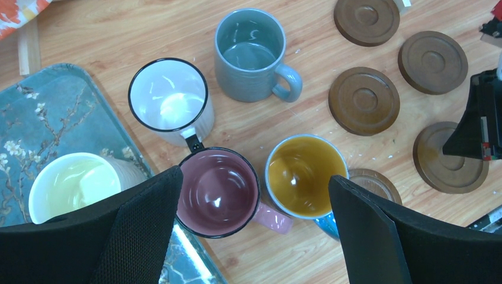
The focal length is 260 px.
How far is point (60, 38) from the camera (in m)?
0.39
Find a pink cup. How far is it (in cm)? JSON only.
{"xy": [220, 204], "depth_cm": 35.0}
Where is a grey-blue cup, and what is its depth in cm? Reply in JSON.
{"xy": [250, 36], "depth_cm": 38.0}
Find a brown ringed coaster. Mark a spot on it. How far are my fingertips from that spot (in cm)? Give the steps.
Where the fingertips would meet: at (254, 176), depth ≈ 14.9 cm
Brown ringed coaster: at (454, 174), depth ≈ 37.4 cm
Forward = object depth − fingertip depth = 37.4 − 14.9 = 22.5 cm
Right of the fingertips ≈ 29.6 cm
Down from the fingertips ≈ 2.6 cm
Straight-line distance = √(forward² + right² + down²) = √(22.5² + 29.6² + 2.6²) = 37.3 cm
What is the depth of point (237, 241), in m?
0.35
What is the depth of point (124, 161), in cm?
32.9
